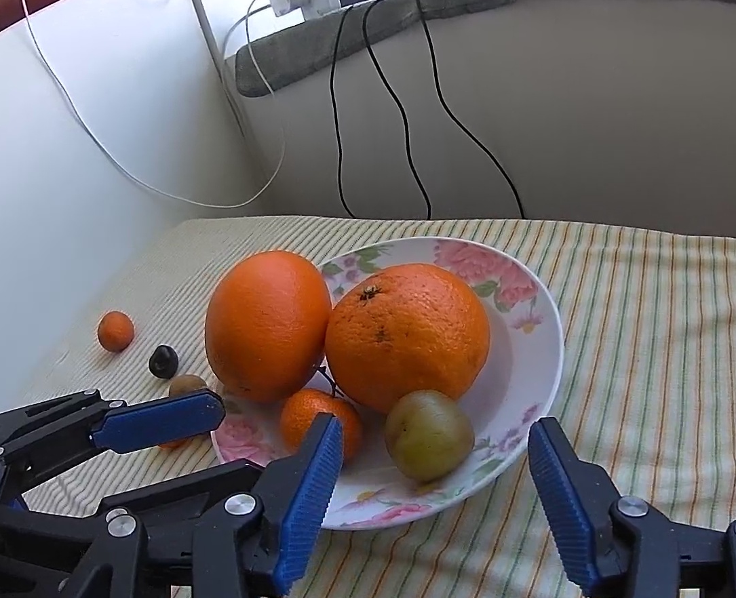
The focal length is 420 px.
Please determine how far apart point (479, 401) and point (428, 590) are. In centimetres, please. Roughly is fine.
Straight line: 8 cm.
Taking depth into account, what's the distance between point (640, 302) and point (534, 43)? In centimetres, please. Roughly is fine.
It comes to 28 cm.
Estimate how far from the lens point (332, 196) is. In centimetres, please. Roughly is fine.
Approximately 58 cm.
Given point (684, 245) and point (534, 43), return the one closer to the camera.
Point (684, 245) is nearer.
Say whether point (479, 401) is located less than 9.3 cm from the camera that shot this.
No.
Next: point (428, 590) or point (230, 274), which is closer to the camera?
Closer: point (428, 590)
